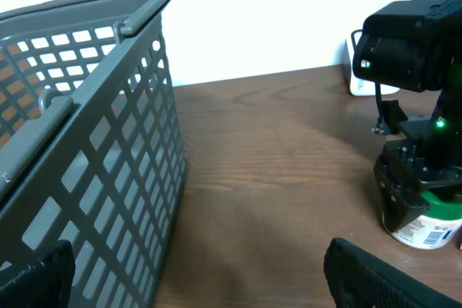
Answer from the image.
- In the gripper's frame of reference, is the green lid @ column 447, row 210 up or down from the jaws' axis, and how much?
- 0.090 m down
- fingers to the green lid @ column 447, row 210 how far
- 0.285 m
